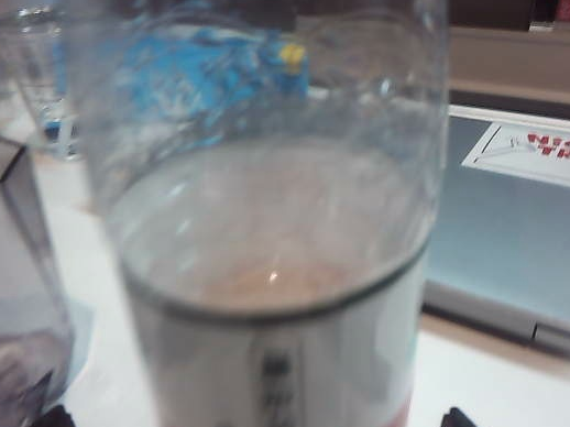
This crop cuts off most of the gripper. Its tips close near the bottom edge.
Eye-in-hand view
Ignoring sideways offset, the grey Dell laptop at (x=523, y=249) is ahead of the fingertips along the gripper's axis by 15.6 centimetres.
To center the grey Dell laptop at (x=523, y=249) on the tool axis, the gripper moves 11.8 centimetres to the right and 6.2 centimetres down.
